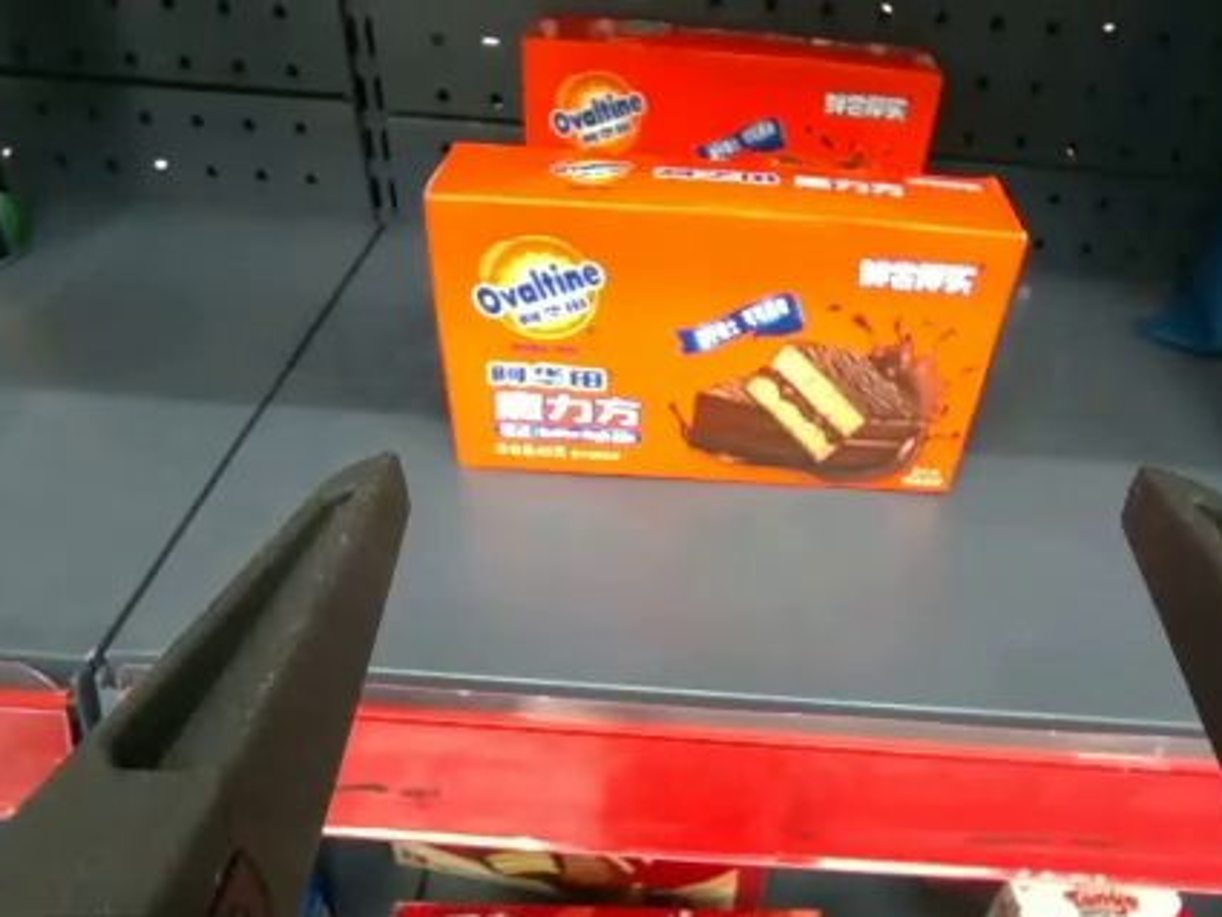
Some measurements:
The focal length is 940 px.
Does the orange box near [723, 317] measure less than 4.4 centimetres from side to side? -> Nope
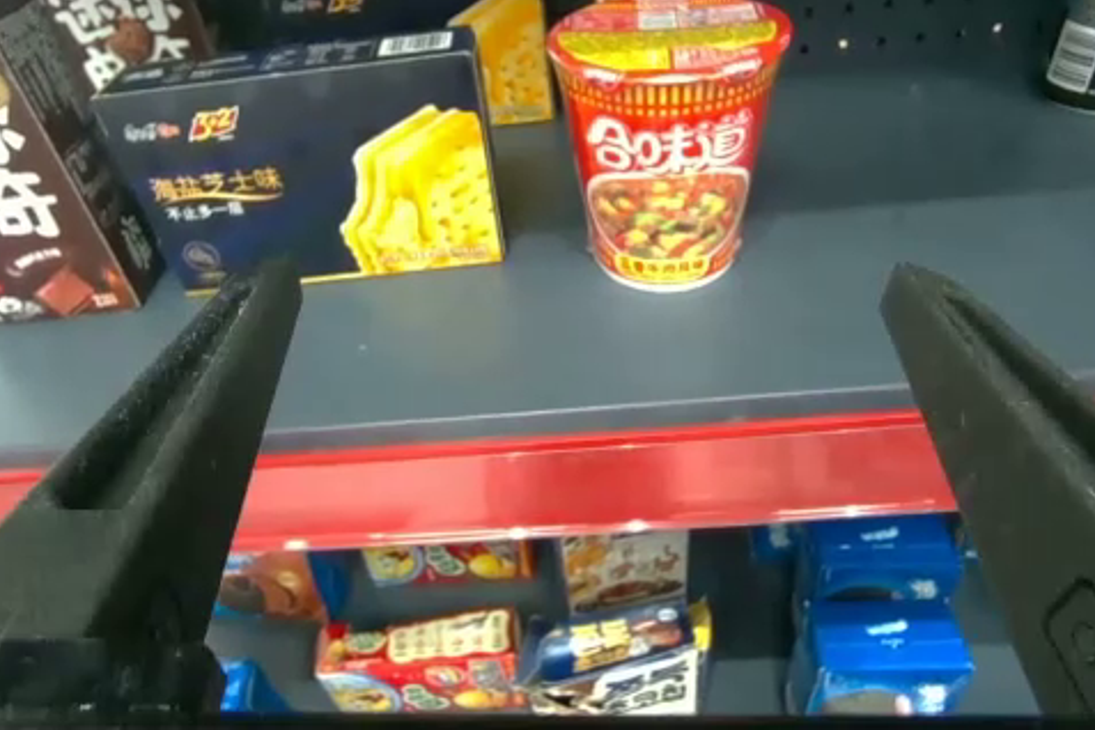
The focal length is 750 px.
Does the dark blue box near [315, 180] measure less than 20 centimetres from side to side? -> Yep
